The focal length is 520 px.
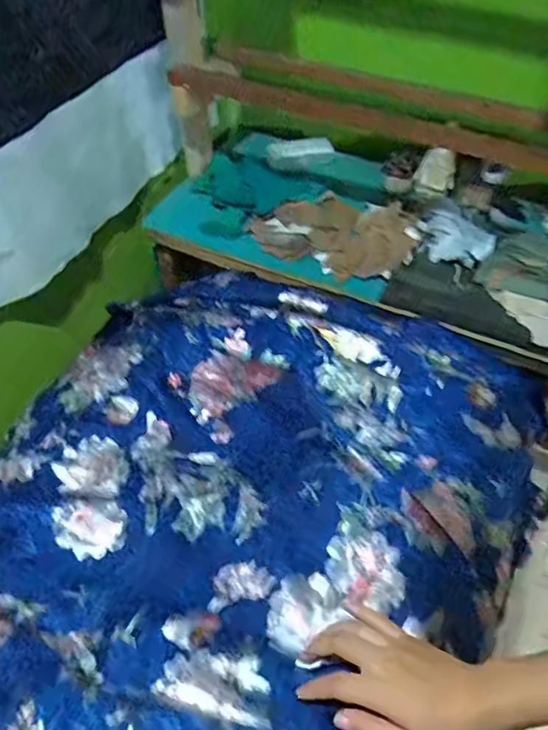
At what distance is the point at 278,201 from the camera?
1093mm

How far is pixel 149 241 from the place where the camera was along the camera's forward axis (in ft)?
3.54

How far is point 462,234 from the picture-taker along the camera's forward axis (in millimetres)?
968

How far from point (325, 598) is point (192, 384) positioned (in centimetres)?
28.2

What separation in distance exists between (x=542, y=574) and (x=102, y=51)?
1375 mm

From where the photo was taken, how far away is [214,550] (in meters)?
0.50

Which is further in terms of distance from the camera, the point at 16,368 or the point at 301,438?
the point at 16,368

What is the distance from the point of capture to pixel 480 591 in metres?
0.47

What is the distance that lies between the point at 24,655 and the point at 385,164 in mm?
1051

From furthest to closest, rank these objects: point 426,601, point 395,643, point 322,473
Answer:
1. point 322,473
2. point 426,601
3. point 395,643

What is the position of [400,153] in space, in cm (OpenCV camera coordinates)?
(25.6, -42.9, 105.7)

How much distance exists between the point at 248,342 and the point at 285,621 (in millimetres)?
318

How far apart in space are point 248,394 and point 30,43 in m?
0.59

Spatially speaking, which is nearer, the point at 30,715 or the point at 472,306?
the point at 30,715

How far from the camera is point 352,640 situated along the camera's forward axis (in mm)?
404

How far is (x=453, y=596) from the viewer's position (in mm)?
456

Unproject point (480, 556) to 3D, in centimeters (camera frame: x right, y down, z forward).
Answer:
(19.9, 18.5, 49.2)

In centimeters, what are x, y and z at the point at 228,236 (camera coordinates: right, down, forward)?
(-9.1, -25.5, 103.3)

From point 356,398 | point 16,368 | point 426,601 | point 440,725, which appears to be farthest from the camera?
point 16,368

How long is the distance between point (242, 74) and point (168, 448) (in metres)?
0.91

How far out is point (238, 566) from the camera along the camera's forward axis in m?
0.49

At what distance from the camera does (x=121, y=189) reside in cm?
102.9

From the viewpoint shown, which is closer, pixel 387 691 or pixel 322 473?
pixel 387 691
